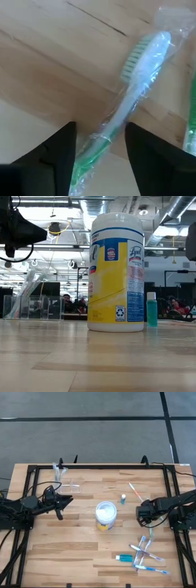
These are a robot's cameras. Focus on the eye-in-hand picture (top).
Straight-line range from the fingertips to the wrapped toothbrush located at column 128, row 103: 2.3 centimetres.
